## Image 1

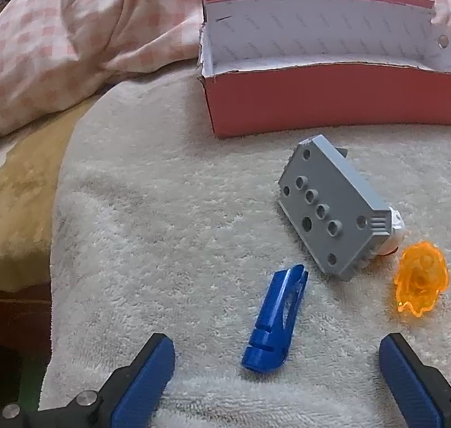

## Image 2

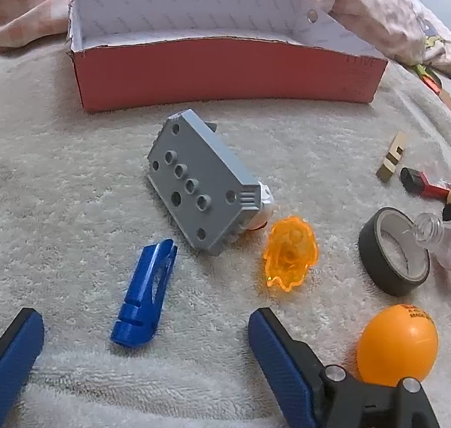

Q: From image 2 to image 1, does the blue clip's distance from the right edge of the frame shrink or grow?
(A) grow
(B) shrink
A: B
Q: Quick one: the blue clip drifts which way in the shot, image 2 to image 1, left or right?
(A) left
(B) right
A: B
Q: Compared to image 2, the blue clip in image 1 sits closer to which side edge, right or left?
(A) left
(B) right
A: B
